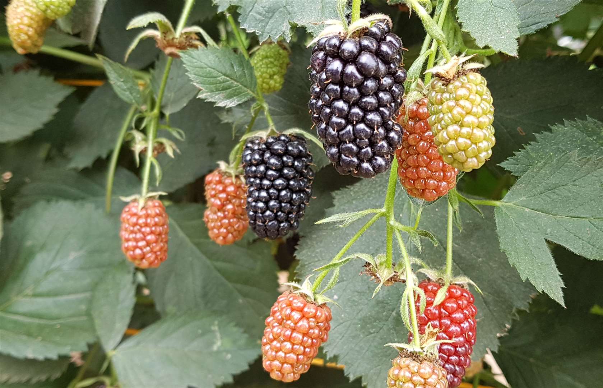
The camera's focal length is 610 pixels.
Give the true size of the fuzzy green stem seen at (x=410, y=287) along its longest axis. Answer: 0.030 m.
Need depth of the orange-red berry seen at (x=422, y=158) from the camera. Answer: 0.146 m.
